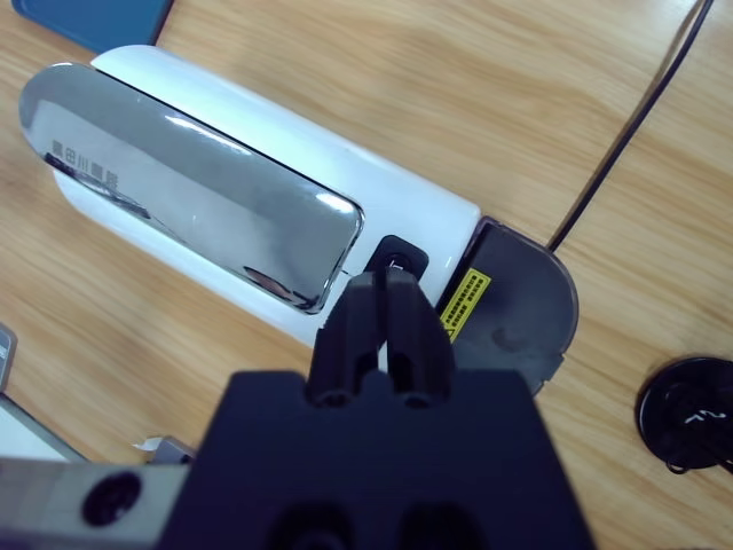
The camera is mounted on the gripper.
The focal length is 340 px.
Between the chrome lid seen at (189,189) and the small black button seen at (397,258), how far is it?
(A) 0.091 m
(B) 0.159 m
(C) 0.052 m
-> A
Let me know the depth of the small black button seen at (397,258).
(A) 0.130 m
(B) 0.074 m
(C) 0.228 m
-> A
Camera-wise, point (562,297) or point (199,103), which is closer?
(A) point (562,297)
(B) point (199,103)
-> B
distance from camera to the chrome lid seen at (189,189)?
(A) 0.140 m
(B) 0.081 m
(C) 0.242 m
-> A
